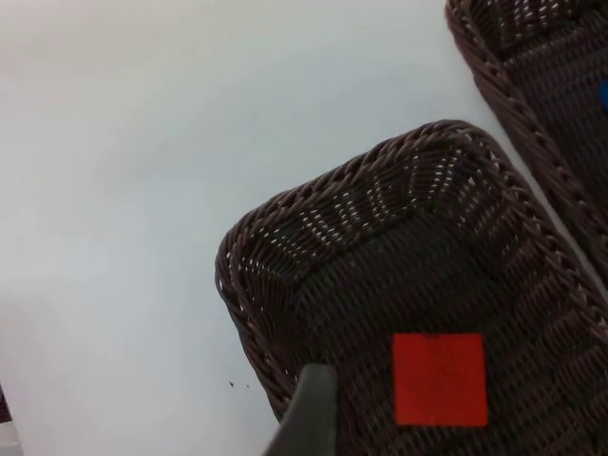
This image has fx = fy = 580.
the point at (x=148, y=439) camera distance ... 38.8 cm.
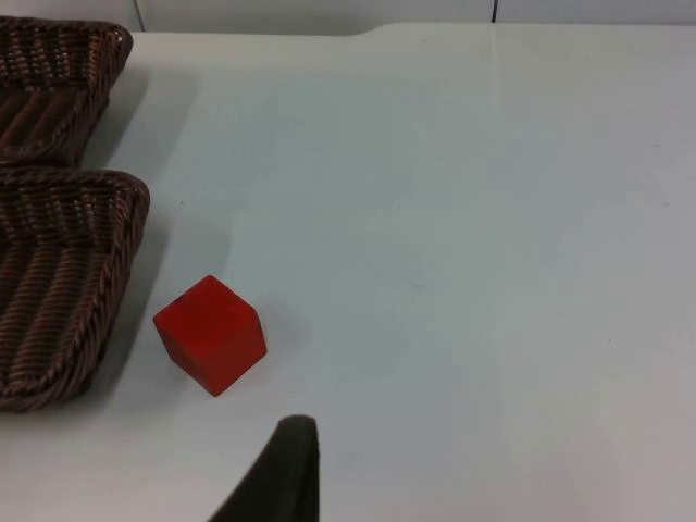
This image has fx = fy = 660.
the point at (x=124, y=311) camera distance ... 48.9 cm.
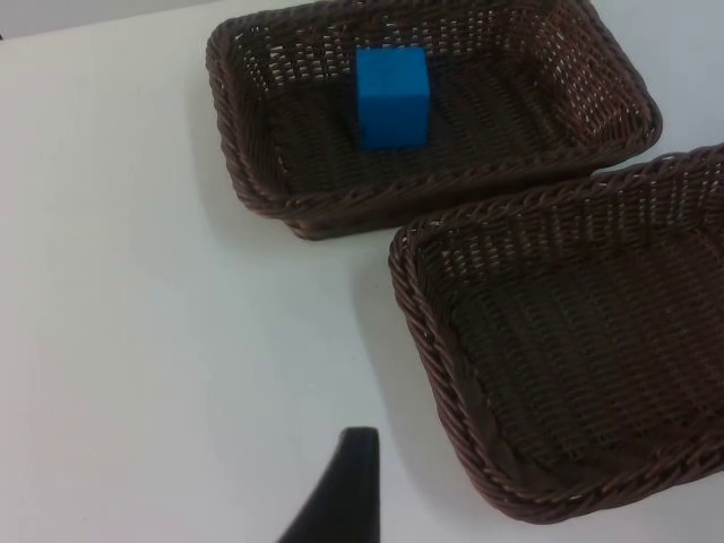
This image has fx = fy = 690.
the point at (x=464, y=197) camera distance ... 45.5 cm.
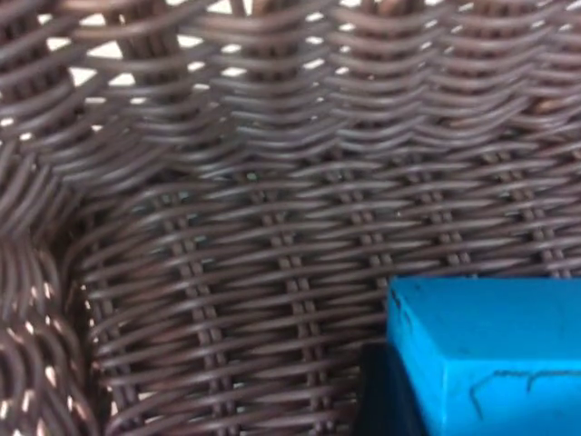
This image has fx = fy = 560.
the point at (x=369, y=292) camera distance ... 13.8 cm.
